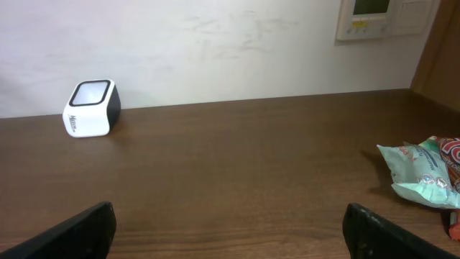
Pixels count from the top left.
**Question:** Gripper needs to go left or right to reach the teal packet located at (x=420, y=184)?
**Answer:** Right.

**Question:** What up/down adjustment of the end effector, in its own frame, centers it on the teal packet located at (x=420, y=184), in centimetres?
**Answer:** Down 10.7 centimetres.

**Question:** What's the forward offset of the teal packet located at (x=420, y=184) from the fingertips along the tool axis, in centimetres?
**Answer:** Around 15.7 centimetres.

